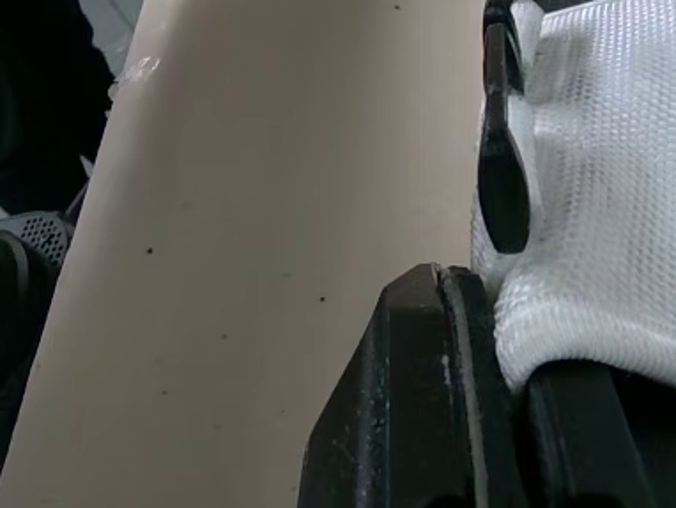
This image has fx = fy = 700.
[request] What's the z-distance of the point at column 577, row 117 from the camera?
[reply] Looks like 4 inches.
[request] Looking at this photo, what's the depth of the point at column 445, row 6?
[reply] I'd estimate 7 inches.
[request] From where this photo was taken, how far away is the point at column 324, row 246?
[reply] 6 inches, roughly.
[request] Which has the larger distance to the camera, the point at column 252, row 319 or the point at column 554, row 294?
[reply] The point at column 252, row 319, by depth.
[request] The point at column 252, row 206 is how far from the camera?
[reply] Maybe 7 inches.
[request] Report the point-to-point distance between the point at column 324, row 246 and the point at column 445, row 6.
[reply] Around 3 inches.
